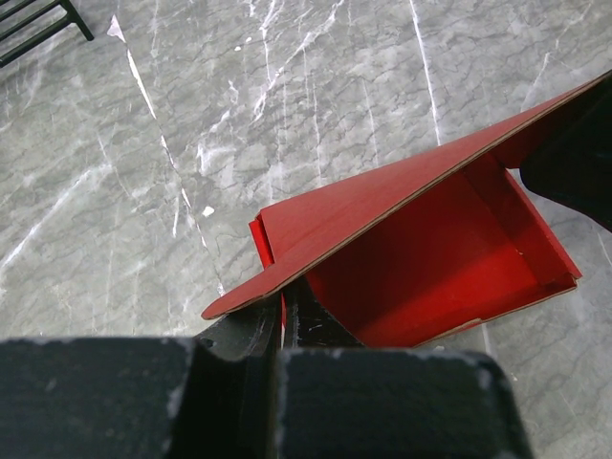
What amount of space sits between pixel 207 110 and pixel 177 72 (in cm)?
4.0

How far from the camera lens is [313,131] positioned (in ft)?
0.75

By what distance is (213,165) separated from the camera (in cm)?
22.3

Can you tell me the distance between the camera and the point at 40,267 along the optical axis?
0.20 meters

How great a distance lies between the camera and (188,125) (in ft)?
0.77

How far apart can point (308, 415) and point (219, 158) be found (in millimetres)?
210

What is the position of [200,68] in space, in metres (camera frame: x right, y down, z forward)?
(-0.070, -0.109, 0.249)

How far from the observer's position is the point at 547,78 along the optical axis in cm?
24.1

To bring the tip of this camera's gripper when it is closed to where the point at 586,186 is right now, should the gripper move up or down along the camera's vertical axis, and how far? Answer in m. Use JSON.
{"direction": "up", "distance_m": 0.032}

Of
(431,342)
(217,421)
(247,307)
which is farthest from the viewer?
(431,342)

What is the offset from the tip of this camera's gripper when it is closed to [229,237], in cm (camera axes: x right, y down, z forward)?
(-3.6, -1.5, 5.7)

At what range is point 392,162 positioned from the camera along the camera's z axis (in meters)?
0.22

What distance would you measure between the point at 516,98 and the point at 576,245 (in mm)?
100

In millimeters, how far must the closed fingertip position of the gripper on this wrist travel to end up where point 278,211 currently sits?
52

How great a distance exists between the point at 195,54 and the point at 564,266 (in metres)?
0.25

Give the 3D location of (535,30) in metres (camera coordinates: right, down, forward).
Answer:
(0.160, -0.140, 0.256)

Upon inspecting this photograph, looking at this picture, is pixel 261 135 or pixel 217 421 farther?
pixel 261 135

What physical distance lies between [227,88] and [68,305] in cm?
15.9

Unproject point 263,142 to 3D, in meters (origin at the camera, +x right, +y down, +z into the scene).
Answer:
(-0.025, -0.055, 0.228)

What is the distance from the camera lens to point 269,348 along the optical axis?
7.4cm

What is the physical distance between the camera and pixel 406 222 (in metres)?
0.20

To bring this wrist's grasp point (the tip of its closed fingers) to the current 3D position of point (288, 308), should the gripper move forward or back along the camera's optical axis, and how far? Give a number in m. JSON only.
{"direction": "back", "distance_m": 0.049}

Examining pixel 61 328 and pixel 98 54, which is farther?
pixel 98 54

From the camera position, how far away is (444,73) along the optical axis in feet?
0.80

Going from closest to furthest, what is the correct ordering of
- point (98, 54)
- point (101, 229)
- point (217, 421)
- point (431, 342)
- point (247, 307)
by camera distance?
point (217, 421) → point (247, 307) → point (431, 342) → point (101, 229) → point (98, 54)

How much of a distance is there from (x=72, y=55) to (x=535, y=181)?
0.954ft
